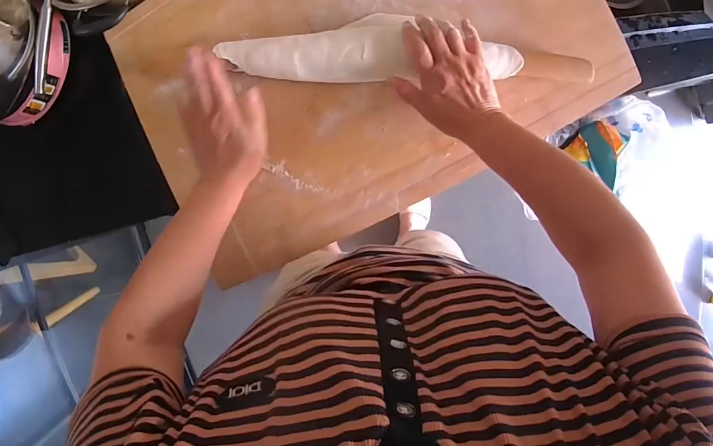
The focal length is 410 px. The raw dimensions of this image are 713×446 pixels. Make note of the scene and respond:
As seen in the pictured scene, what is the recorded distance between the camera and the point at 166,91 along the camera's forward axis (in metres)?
0.44

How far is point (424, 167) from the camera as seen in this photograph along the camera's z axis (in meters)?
0.48

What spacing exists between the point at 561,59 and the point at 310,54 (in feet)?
1.01

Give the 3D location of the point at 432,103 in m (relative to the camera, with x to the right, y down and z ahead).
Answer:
(0.083, -0.122, 0.412)

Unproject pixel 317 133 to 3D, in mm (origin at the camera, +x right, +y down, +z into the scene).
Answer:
(-44, -103, 466)

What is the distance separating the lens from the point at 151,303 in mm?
318

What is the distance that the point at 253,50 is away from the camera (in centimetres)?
41.1

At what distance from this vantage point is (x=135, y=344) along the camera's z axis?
0.958 ft

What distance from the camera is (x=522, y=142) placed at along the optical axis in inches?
13.74

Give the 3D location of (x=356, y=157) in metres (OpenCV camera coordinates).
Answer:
(0.001, -0.075, 0.472)

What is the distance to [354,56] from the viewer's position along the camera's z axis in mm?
413

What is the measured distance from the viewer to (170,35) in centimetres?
43.7

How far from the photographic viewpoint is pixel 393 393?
212 mm
